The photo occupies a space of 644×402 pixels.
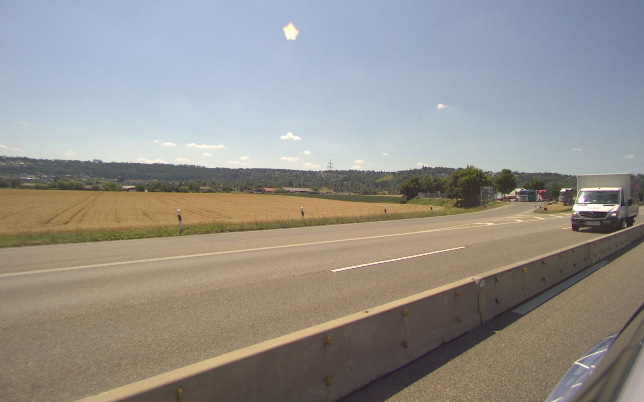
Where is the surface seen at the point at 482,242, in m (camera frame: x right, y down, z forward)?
(5.75, 1.54, 11.63)

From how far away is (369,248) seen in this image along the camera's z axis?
404 inches

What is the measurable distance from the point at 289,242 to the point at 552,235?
37.2 ft

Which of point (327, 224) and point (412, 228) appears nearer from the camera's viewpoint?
point (412, 228)

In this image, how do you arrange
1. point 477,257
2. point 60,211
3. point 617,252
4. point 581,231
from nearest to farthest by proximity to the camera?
point 477,257 → point 617,252 → point 581,231 → point 60,211

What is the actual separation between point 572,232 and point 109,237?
19830 mm

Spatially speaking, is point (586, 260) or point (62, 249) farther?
point (62, 249)

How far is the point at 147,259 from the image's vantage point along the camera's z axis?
27.0 feet

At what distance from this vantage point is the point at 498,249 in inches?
401

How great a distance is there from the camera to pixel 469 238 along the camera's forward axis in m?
12.9

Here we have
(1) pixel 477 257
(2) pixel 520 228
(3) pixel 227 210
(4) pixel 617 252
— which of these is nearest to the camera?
(1) pixel 477 257

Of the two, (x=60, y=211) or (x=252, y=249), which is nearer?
(x=252, y=249)

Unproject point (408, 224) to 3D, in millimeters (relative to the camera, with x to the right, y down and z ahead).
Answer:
(5347, 1577, 19566)

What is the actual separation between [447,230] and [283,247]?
9.34 m

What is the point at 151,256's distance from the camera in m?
8.72

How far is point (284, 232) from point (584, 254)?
10.7 m

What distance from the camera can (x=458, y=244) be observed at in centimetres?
1135

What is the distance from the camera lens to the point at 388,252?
31.1ft

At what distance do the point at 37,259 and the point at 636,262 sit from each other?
47.9 ft

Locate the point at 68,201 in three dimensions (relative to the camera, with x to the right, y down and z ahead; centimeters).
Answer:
(-4355, 69, 5831)

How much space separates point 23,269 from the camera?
7.04 metres

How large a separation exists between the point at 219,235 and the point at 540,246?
1148cm

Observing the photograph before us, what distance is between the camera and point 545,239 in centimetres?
1262
